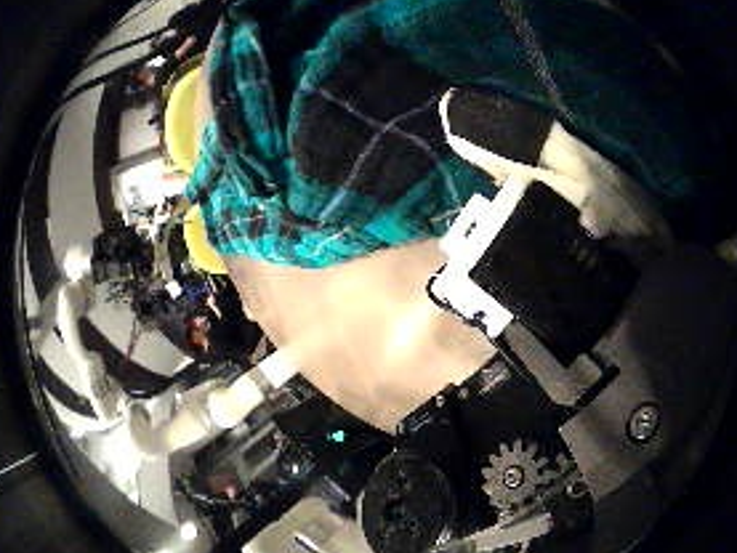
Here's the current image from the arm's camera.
the surface at 352,291 z-depth (metres):
0.18
sensor-to-surface at 419,357 distance (metres):
0.16
deeper of the surface at 421,253 and the surface at 371,429:
surface at 371,429
depth to the surface at 464,370 (metres):
0.13
